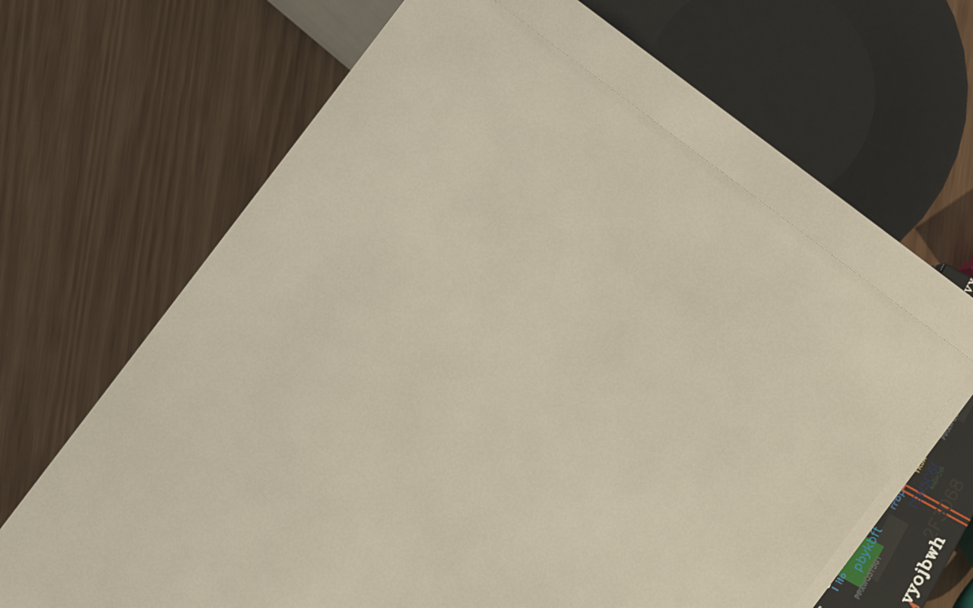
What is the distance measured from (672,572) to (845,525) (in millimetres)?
47

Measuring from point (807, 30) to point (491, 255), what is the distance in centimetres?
66.6

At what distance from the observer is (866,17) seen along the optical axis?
3.847 feet

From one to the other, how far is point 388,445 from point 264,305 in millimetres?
48

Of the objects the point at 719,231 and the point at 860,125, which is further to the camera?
the point at 860,125

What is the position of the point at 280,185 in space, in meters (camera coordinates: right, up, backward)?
(-0.054, 0.031, -0.549)

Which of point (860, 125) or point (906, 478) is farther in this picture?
point (860, 125)

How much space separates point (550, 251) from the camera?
54.9 centimetres

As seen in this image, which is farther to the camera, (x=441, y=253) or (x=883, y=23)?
(x=883, y=23)

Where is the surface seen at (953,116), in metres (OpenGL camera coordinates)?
(0.257, 0.103, -1.159)

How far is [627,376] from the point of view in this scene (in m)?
0.55

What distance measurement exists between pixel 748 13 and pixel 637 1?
63mm

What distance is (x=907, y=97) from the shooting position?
3.832 feet

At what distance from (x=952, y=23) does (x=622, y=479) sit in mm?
681

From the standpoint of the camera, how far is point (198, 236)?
46.26 inches

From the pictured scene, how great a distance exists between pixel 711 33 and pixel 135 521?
0.70m

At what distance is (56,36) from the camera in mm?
1179

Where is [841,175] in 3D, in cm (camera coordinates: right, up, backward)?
(19.8, 7.1, -117.2)

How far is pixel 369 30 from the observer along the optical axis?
90.9cm

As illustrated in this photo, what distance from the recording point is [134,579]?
1.790ft

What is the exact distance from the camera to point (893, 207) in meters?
1.16
